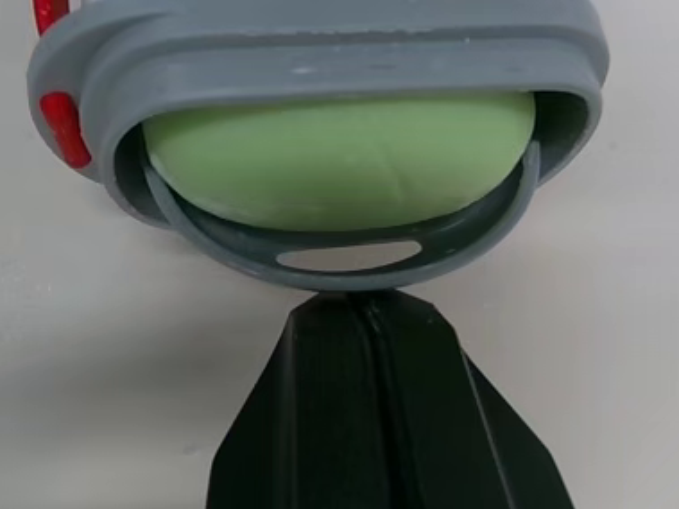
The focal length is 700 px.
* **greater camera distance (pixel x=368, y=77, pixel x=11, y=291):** pixel x=11, y=291
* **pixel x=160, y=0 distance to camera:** 74 millimeters
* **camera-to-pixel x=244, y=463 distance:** 67 millimeters
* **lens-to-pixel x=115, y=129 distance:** 75 millimeters
